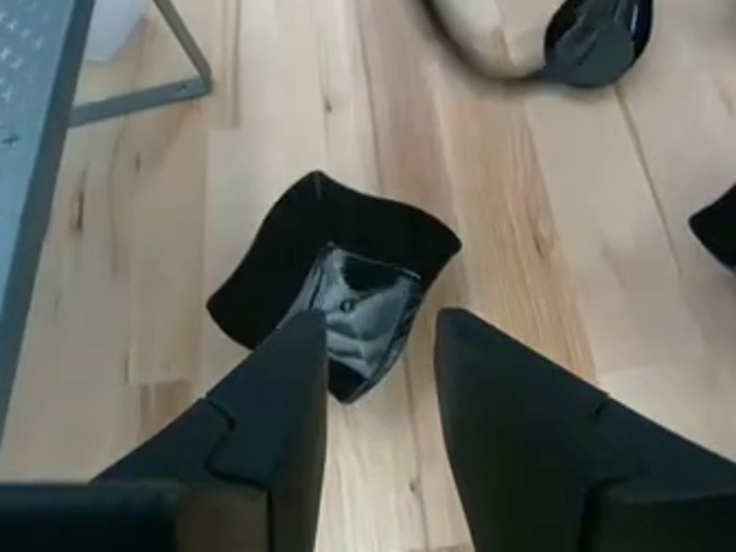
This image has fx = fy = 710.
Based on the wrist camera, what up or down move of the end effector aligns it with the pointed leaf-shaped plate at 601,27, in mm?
26 millimeters up.
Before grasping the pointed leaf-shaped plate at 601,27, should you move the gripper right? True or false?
True.
